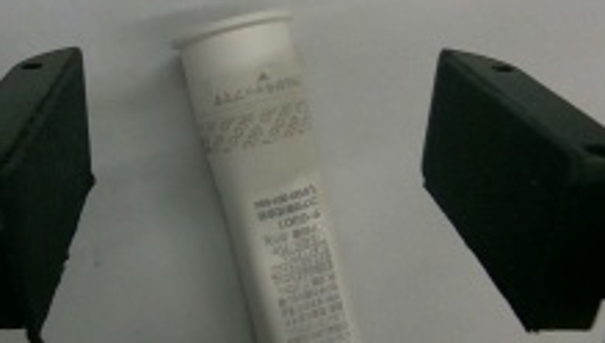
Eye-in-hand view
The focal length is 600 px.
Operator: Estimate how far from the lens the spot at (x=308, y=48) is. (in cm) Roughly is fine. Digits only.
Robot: 15
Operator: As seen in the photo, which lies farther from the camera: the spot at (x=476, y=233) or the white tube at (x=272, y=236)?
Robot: white tube at (x=272, y=236)
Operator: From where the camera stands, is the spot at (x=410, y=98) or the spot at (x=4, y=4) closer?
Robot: spot at (x=4, y=4)
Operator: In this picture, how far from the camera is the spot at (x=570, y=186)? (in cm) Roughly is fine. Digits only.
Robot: 8
